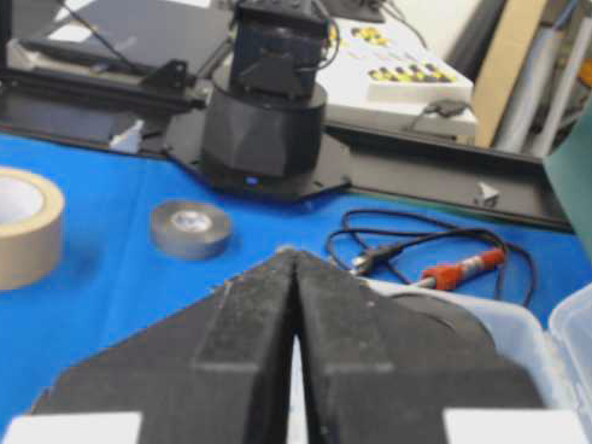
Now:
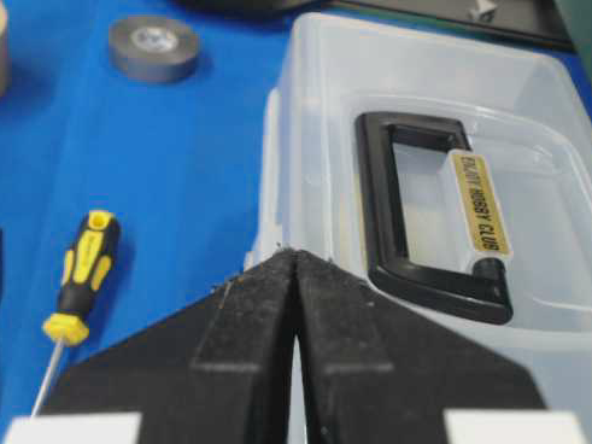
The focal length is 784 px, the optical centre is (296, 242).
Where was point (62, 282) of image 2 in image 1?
hidden
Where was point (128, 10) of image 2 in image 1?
[167, 196]
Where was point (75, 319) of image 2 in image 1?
out of view
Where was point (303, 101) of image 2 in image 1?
hidden
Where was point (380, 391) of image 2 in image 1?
on the gripper
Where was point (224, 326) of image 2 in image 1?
on the gripper
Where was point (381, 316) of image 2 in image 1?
on the gripper
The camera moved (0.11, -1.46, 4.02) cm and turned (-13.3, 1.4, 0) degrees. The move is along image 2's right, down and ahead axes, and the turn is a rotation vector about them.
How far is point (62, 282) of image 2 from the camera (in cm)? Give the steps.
In image 1: hidden, so can't triangulate
Depth by eye ≈ 37.2 cm
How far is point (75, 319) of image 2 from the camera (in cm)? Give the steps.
In image 1: out of view, so can't triangulate
Depth by eye ≈ 33.8 cm
